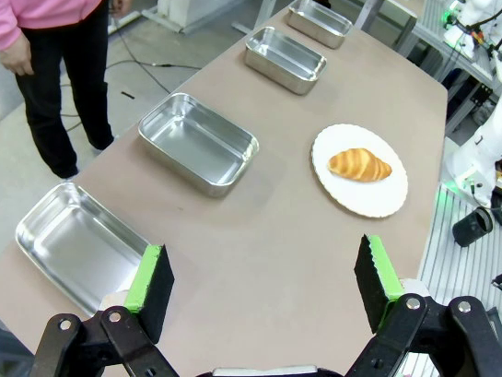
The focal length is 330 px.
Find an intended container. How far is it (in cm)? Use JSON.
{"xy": [208, 150], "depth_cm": 58.8}
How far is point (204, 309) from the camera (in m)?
0.439
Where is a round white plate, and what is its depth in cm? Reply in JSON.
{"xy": [372, 199], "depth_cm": 61.3}
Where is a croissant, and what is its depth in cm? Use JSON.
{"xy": [356, 164], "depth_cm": 61.1}
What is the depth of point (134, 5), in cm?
231.4
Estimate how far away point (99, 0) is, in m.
0.802
